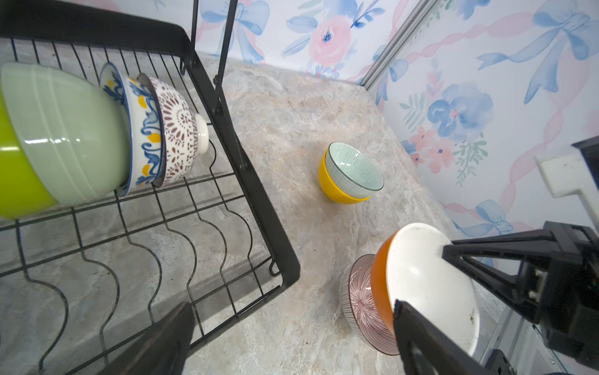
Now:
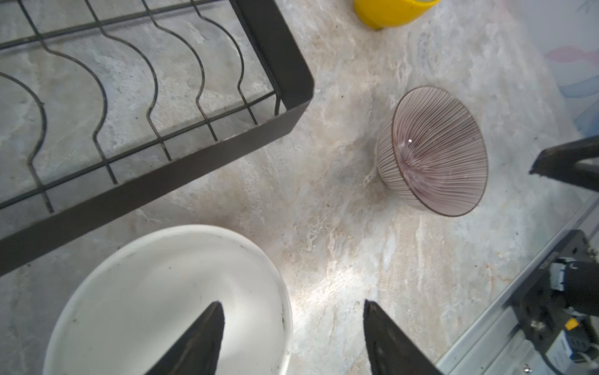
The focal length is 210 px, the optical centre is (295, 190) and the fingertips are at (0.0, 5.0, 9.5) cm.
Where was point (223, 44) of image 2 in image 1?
[237, 219]
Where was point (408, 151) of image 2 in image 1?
[362, 292]
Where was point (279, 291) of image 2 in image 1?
out of view
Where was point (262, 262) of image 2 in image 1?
out of view
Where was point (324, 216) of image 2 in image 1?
[304, 353]
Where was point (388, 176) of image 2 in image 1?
[347, 317]
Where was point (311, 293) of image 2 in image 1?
out of view
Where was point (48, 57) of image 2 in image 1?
[120, 239]
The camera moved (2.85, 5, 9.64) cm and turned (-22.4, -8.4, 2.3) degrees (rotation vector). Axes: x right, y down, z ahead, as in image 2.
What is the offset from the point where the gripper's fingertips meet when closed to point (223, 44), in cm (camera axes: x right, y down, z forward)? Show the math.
Match in image 1: (237, 219)
Lens distortion: small, but non-square pixels can throw off triangulation
Depth ≈ 18.9 cm
Right of the camera ≈ -6.5 cm
Down from the camera ≈ -12.3 cm
From the fingertips = (right, down, depth) - fingertips = (-6.5, -12.3, 18.9) - (0.0, 5.0, 9.5) = (-6.5, -17.3, 9.4) cm
Between the fingers? no
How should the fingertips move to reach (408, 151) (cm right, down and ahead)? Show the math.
Match in image 1: (362, 292)
Lens distortion: small, but non-square pixels can throw off triangulation
Depth ≈ 23.5 cm
Right of the camera ≈ 12.8 cm
Down from the camera ≈ -4.2 cm
From the fingertips = (right, down, depth) - fingertips = (12.8, -4.2, 23.5) - (0.0, 5.0, 9.5) = (12.8, -9.2, 14.0) cm
Between the fingers? no
